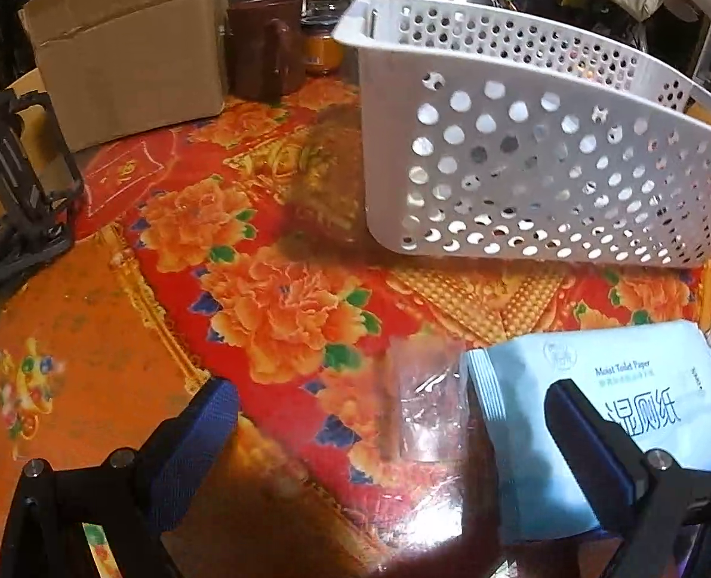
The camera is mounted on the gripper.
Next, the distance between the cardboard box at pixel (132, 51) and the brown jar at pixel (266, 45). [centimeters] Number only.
14.0
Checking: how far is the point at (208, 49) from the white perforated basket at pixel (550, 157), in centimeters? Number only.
31.7
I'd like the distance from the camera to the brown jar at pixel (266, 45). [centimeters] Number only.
30.8
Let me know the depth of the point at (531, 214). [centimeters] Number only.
16.2
